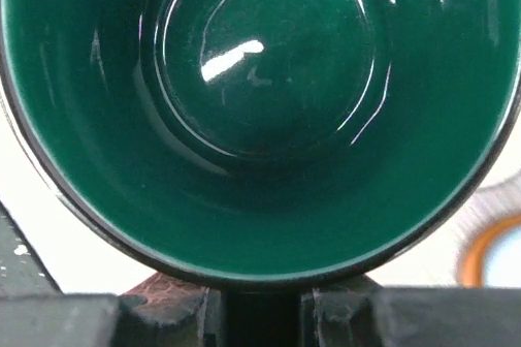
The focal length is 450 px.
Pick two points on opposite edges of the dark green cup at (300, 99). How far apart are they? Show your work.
Actual size ≈ 9.5 cm
Opposite edges: (4, 99), (520, 99)
Apparent size = 520 - 4 = 516 px
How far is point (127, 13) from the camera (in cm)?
11.7
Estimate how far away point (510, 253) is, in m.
0.367
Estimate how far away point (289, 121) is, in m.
0.138
